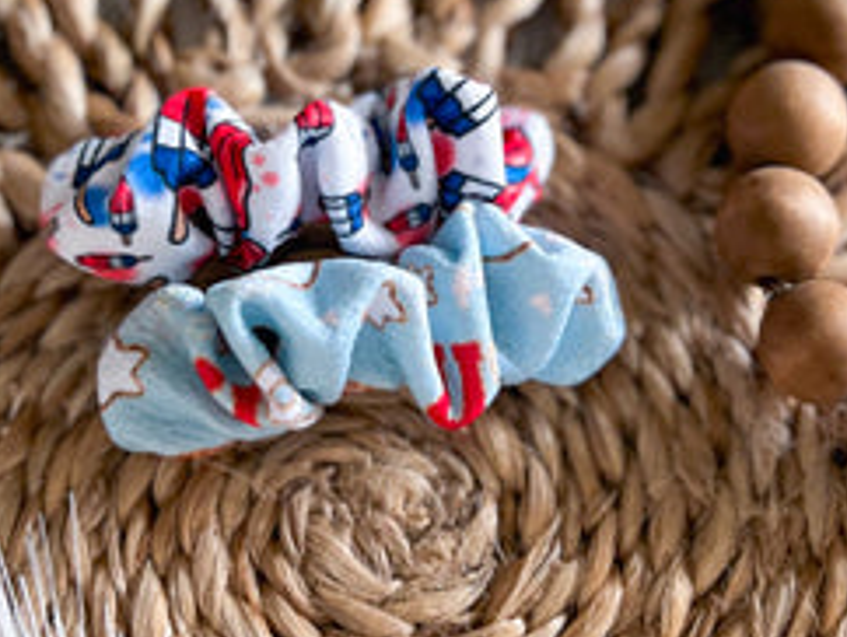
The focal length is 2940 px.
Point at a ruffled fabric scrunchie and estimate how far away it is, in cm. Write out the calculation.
Pixel: (358, 337)
Opposite edges: (99, 386), (610, 288)
Size in the image = √((610 - 99)² + (386 - 288)²) = 520 px
Physical size ≈ 6.6 cm
Depth = focal length × physical size / size in the image = 2940 × 6.6 / 520 = 37.3 cm
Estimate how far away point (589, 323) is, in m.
0.378
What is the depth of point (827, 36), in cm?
40.4
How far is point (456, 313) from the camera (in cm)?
37.0
